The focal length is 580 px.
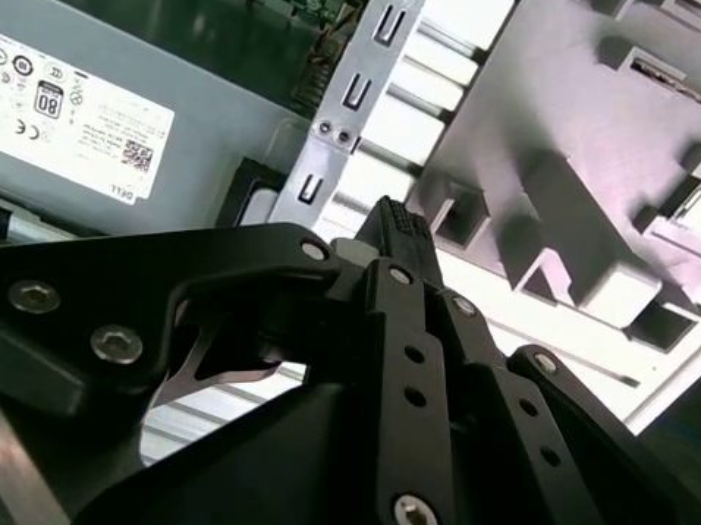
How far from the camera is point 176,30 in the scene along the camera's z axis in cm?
21.8

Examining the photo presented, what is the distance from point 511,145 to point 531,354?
268 millimetres

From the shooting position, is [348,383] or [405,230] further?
[405,230]

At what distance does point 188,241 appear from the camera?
0.336ft

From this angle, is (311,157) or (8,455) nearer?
(8,455)

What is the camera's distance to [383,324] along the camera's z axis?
0.098 m

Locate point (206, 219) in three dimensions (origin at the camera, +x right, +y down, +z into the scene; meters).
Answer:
(-0.056, -0.017, 0.226)

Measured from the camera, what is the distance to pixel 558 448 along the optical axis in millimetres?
86

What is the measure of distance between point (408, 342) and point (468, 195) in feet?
0.935

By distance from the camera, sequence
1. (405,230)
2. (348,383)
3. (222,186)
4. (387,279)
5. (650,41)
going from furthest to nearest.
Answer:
1. (650,41)
2. (222,186)
3. (405,230)
4. (387,279)
5. (348,383)

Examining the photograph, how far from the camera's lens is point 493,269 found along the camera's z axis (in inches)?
16.31

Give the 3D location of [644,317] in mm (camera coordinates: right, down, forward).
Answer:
(213, 40, 417)

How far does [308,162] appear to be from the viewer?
19.8 cm

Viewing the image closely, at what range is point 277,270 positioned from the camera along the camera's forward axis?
0.350 ft

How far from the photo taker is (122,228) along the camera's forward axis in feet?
0.751

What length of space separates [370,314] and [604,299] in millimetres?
184

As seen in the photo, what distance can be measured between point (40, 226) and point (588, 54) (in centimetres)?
29.9

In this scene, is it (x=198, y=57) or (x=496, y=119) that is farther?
(x=496, y=119)

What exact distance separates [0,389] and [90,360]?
1.3cm

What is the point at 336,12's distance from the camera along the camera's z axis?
31.9cm

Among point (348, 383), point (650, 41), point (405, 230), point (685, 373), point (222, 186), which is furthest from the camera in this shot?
point (685, 373)

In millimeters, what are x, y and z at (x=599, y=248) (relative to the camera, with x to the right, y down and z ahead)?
(113, -6, 263)
